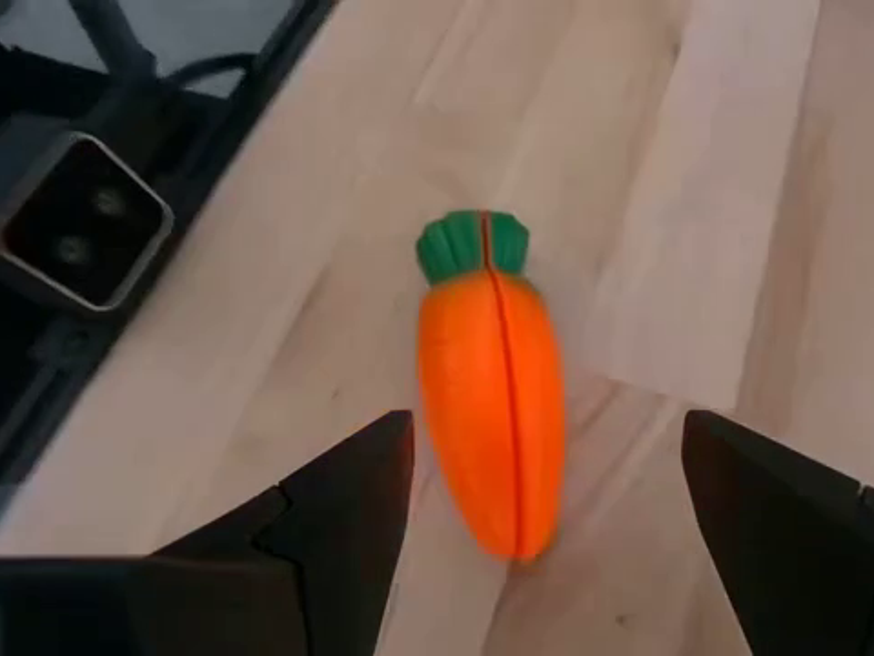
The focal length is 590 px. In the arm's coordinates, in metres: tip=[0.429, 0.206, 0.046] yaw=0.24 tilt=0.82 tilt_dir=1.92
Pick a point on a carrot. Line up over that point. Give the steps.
Carrot: pixel (492, 429)
Where the gripper would land: (563, 472)
Gap right in the picture ~ -0.016 m
Gap up in the picture ~ 0.008 m
Picture right, in the arm's axes = (cos(yaw), sin(yaw)) = (cos(0.24), sin(0.24)) = (0.971, 0.238)
Picture up, in the arm's axes = (-sin(yaw), cos(yaw)) = (-0.238, 0.971)
Move = gap right * picture right + gap up * picture up = -0.016 * (0.971, 0.238) + 0.008 * (-0.238, 0.971) = (-0.017, 0.004) m
New position = tip + move = (0.429, 0.206) + (-0.017, 0.004) = (0.412, 0.210) m
Length of the move = sqrt((-0.017)**2 + 0.004**2) = 0.017 m
Lined up to begin with (within 0.02 m)? 0.017 < 0.02, so yes
